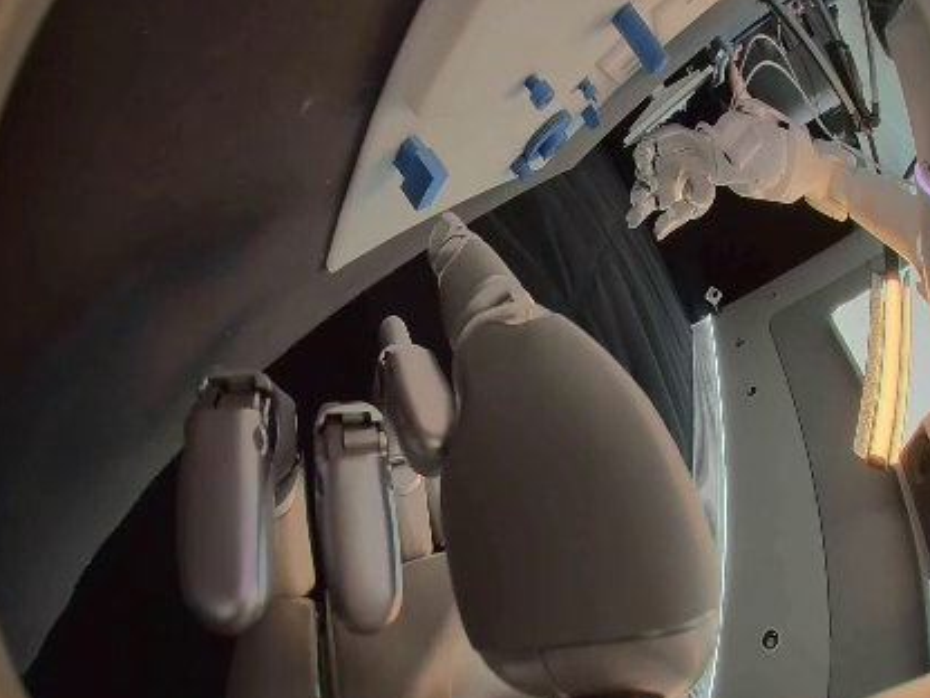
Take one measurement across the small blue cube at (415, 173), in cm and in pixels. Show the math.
Actual size ~ 2.2 cm
Opposite edges: (401, 184), (438, 158)
Size in pixels = sqrt((438 - 401)**2 + (184 - 158)**2) = 45 px
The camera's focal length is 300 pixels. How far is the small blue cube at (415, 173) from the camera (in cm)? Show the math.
Depth = focal length * actual size / size in pixels = 300 * 2.2 / 45 = 14.7 cm
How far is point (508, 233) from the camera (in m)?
0.795
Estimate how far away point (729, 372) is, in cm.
195.2
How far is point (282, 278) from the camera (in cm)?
15.8
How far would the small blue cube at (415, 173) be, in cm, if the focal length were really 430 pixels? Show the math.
Depth = focal length * actual size / size in pixels = 430 * 2.2 / 45 = 21.0 cm
